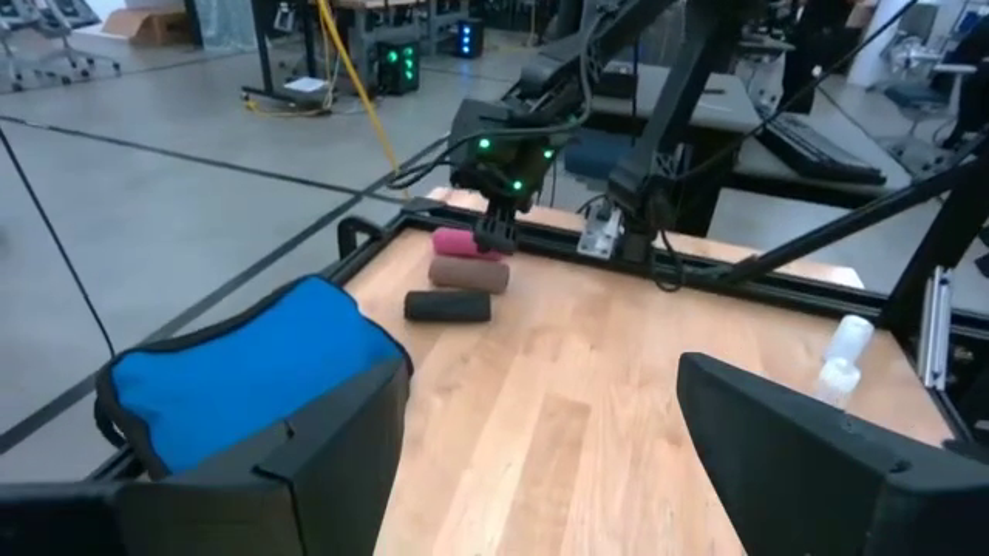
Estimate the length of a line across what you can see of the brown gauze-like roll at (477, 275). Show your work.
True size ≈ 10.7 cm
Edge pixels: (430, 269), (508, 279)
Size in pixels = sqrt((508 - 430)^2 + (279 - 269)^2) = 79 px
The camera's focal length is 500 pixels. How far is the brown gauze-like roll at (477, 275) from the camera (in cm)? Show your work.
Distance from the camera = focal length * true size / size in pixels = 500 * 10.7 / 79 = 67.7 cm
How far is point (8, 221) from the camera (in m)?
2.474
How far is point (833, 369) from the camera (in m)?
0.522
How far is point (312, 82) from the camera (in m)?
4.412
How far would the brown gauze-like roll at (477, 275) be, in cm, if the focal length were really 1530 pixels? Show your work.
Distance from the camera = focal length * true size / size in pixels = 1530 * 10.7 / 79 = 207.2 cm
